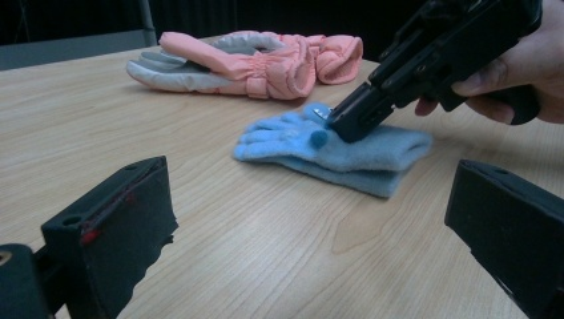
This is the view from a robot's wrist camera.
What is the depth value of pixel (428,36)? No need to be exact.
20 centimetres
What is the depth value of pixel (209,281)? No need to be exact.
14 centimetres
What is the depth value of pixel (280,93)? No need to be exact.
31 centimetres
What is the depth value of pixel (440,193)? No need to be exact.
20 centimetres
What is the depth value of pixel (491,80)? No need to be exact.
18 centimetres
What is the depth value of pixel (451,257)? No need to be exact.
16 centimetres
